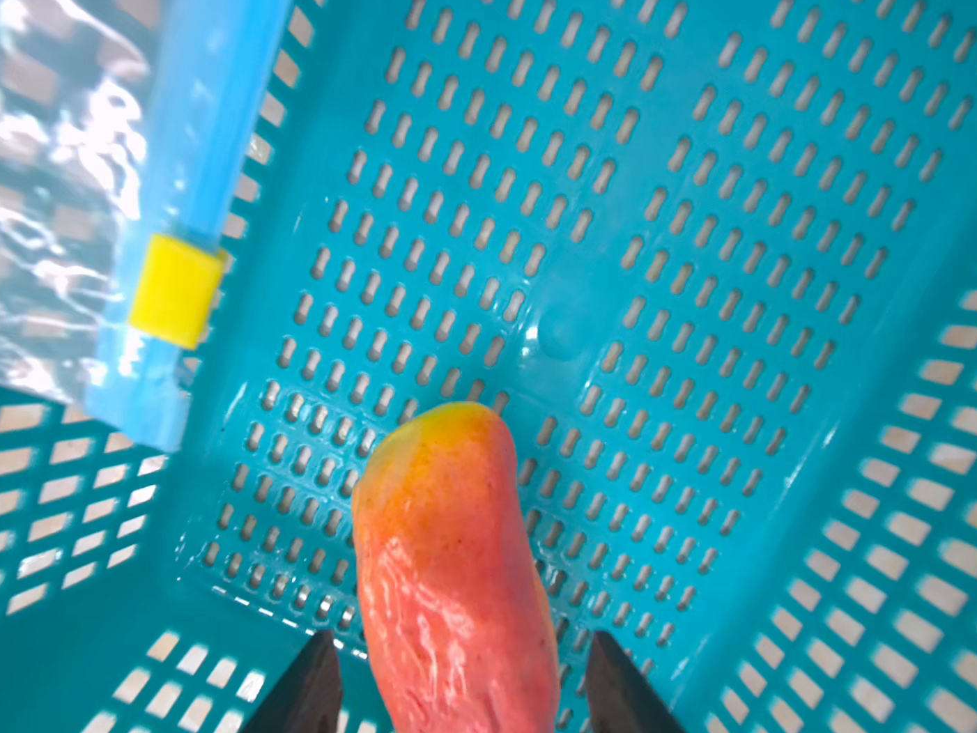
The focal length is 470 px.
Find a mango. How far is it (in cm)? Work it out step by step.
Pixel: (454, 603)
Endpoints: (366, 635), (547, 598)
Apparent size = sqrt((547 - 366)^2 + (635 - 598)^2) = 185 px
Actual size ≈ 5.0 cm
Distance from the camera = focal length * actual size / apparent size = 470 * 5.0 / 185 = 12.7 cm
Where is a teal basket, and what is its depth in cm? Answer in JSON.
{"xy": [765, 243], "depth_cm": 14.6}
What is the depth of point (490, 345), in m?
0.155
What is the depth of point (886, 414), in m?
0.146
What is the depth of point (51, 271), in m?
0.071
